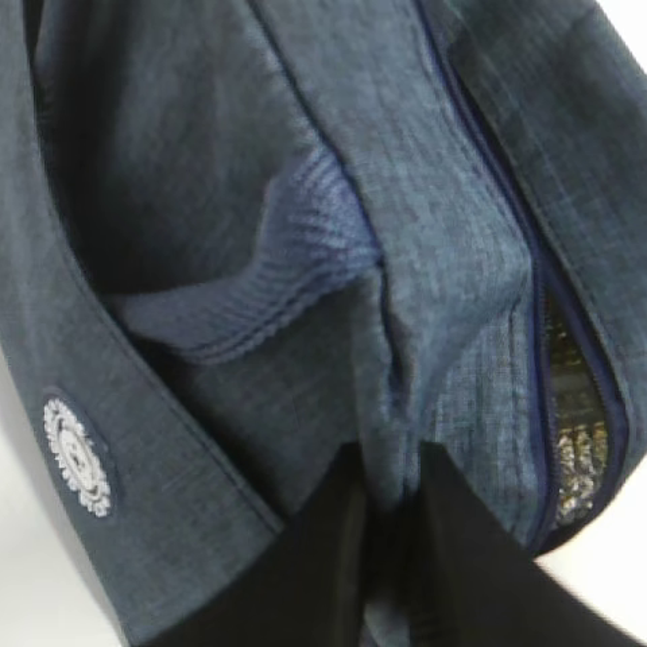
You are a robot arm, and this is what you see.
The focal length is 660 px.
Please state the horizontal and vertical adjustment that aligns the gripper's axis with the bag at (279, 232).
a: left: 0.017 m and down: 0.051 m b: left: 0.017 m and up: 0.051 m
b
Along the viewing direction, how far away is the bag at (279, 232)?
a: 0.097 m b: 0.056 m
a
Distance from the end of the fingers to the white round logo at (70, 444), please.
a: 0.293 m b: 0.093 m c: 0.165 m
b
